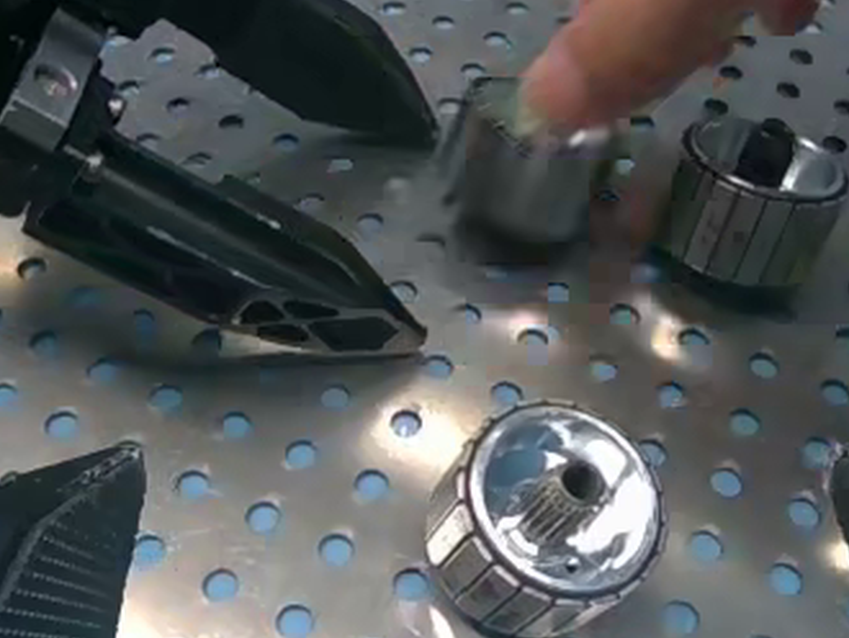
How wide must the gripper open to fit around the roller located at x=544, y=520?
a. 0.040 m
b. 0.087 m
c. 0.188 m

a

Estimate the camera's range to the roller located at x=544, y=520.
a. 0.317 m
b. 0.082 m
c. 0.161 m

c

